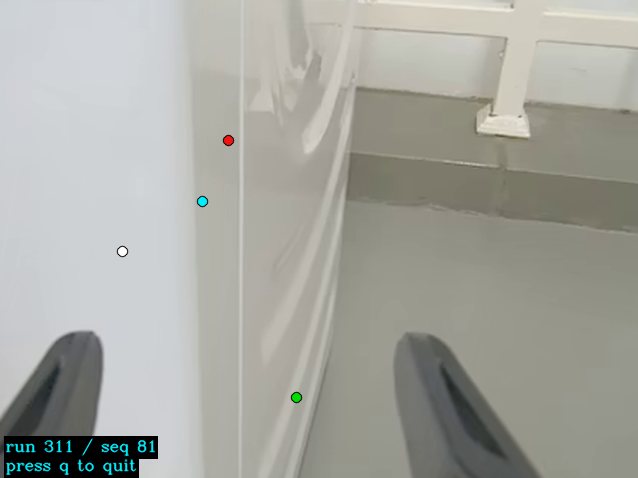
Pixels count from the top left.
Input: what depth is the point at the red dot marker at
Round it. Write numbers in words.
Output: twenty-four centimetres
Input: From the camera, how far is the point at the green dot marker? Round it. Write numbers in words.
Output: fifty-one centimetres
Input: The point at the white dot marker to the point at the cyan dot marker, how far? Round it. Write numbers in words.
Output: three centimetres
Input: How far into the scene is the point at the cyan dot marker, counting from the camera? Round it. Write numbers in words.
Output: twenty-two centimetres
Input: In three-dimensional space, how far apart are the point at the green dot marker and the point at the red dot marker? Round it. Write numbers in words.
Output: thirty-one centimetres
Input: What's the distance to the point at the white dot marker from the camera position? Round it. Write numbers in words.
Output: twenty-two centimetres
